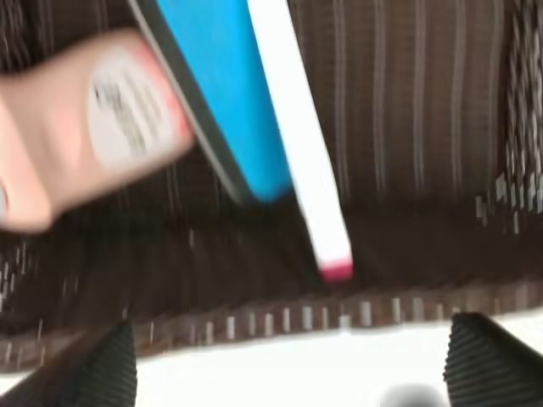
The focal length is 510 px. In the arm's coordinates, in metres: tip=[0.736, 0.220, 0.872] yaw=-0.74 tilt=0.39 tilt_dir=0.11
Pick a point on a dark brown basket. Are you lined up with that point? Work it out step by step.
Dark brown basket: pixel (422, 108)
Where the gripper would land: (210, 239)
Gap right in the picture ~ 0.112 m
Gap up in the picture ~ 0.064 m
Picture right, in the arm's axes = (cos(yaw), sin(yaw)) = (cos(-0.74), sin(-0.74)) = (0.738, -0.674)
Picture up, in the arm's axes = (-sin(yaw), cos(yaw)) = (0.674, 0.738)
Move = gap right * picture right + gap up * picture up = 0.112 * (0.738, -0.674) + 0.064 * (0.674, 0.738) = (0.126, -0.028) m
New position = tip + move = (0.736, 0.220) + (0.126, -0.028) = (0.862, 0.192) m
Length of the move = sqrt(0.126**2 + (-0.028)**2) = 0.129 m
Lined up (within 0.02 m)? 0.129 >= 0.02, so no
